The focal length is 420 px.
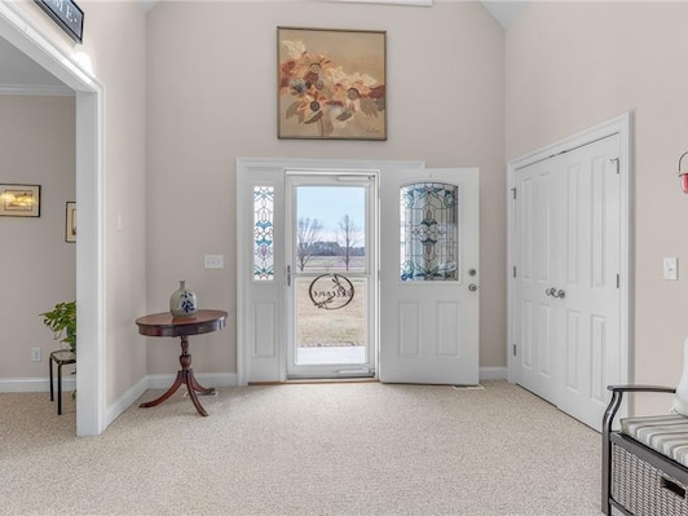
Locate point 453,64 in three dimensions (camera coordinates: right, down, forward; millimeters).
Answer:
(1052, -1880, 4087)

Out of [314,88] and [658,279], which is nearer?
[658,279]

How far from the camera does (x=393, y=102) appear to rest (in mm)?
4039

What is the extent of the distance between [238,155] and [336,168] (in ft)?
3.05

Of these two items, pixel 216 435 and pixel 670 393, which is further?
pixel 216 435

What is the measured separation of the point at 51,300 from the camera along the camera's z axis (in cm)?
364

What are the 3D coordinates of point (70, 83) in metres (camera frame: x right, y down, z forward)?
(-1.73, -1.10, 2.55)

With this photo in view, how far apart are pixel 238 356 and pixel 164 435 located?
3.76 feet

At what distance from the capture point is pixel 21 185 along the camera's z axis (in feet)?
11.7

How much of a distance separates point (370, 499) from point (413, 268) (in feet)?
7.43

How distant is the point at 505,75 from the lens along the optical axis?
416 cm

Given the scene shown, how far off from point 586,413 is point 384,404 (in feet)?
4.75

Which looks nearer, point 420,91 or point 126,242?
point 126,242

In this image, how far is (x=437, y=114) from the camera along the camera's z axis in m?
4.08

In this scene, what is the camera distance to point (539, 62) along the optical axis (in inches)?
143

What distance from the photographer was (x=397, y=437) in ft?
9.09

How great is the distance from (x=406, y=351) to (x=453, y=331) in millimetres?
469

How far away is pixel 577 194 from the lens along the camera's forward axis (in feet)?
10.4

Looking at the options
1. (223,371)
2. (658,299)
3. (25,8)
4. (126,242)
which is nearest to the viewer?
(25,8)

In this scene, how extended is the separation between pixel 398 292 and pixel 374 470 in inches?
72.5

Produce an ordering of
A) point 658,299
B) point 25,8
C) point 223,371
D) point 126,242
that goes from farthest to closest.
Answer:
point 223,371 → point 126,242 → point 658,299 → point 25,8

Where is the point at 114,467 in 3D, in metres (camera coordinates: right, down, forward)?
(-1.32, 1.20, 2.33)

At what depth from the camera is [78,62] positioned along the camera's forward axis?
2466mm
